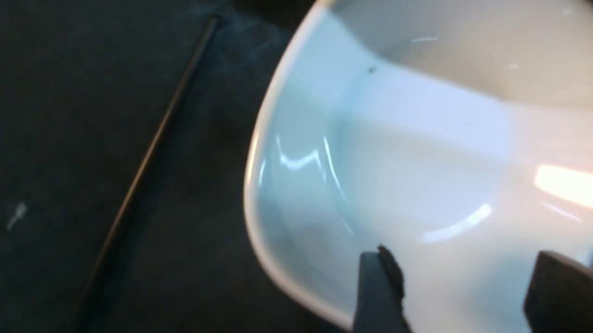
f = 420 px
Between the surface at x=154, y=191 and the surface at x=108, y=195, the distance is 0.017 m.
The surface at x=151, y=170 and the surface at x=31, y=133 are 0.043 m apart.
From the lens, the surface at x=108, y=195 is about 0.158 m away.
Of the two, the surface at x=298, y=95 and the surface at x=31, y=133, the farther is the surface at x=31, y=133.
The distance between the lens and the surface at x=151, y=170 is 0.159 m.
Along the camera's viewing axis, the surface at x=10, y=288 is 0.158 m out.
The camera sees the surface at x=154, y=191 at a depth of 0.160 m.
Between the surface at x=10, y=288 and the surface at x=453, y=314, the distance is 0.165 m.
